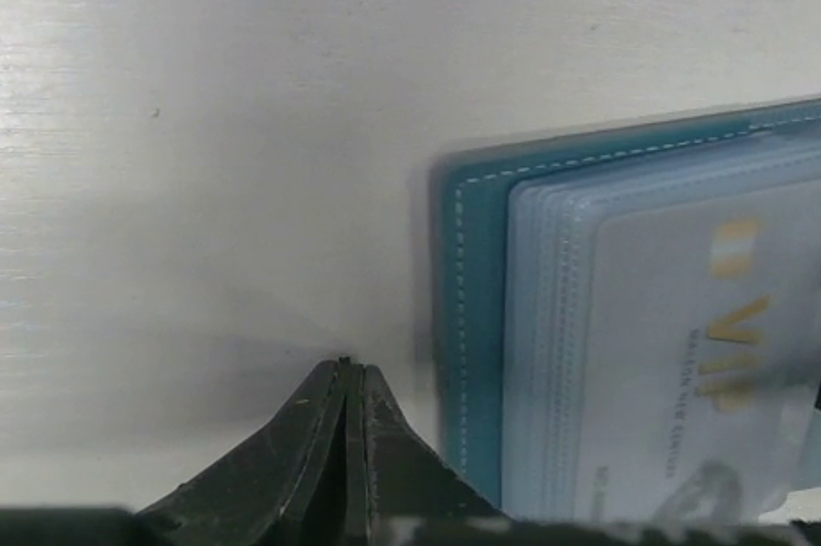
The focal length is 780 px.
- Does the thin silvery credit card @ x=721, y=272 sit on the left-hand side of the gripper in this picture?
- No.
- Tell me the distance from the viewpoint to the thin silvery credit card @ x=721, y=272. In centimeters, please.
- About 14.0 centimetres.
